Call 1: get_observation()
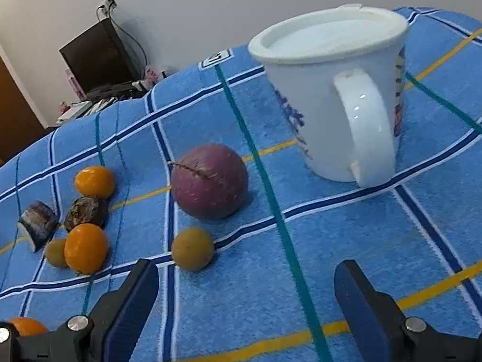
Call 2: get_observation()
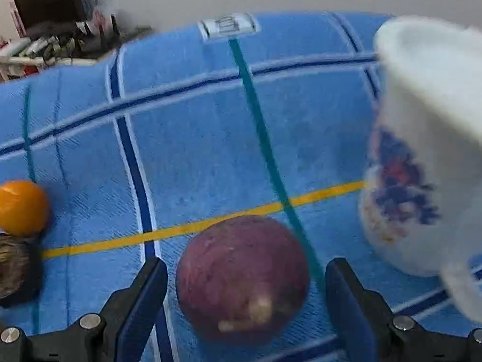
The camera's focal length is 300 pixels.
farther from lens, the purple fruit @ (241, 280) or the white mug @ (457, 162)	purple fruit
